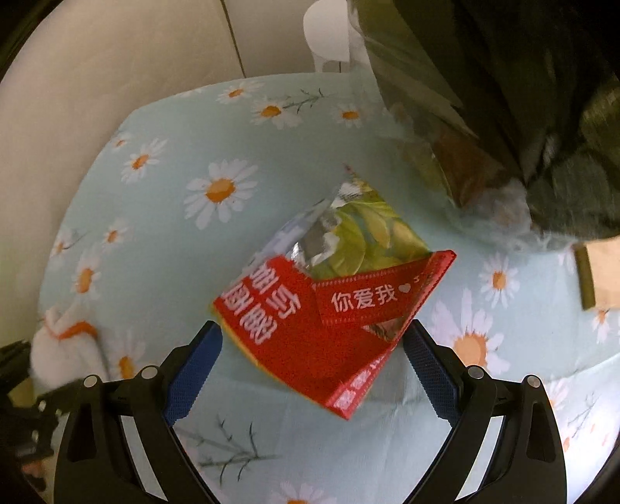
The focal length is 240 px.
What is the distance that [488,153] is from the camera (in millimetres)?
68

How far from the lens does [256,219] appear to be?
0.475 feet

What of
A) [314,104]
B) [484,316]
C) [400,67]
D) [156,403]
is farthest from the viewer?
[314,104]

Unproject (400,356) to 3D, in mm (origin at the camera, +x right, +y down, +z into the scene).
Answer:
(46, 50, 107)

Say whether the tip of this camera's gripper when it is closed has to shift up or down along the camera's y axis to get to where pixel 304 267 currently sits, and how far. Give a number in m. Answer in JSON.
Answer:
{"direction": "up", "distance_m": 0.032}

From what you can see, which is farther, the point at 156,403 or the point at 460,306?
the point at 460,306

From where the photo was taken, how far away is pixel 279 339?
0.096 metres

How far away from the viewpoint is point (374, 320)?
0.101 metres

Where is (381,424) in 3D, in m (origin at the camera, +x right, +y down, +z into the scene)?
(0.036, 0.083, 0.094)

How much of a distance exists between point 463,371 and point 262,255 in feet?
0.353

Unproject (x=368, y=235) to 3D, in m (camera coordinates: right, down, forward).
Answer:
(0.029, -0.011, 0.115)

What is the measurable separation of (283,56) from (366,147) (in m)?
1.054

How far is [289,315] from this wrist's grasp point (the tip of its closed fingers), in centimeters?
3.1

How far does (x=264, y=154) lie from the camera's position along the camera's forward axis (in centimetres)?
16.7

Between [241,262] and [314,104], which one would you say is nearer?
[241,262]

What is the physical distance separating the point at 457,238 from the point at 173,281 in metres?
0.180

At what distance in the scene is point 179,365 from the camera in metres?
0.072

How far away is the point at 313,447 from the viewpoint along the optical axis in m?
0.093

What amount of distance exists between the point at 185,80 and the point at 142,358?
599mm

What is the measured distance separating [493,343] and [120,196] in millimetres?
320

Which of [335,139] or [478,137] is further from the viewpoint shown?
[335,139]

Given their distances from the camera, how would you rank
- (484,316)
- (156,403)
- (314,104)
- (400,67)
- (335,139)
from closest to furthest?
1. (156,403)
2. (400,67)
3. (484,316)
4. (335,139)
5. (314,104)

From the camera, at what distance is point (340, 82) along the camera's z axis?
0.204m

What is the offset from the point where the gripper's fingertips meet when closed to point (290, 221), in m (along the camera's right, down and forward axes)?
(-0.012, -0.058, 0.011)

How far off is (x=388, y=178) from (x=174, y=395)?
0.165 m

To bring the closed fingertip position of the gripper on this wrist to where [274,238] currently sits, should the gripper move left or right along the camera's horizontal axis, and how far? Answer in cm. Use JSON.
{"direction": "left", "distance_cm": 2.1}

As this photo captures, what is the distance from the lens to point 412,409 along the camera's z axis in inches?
3.74
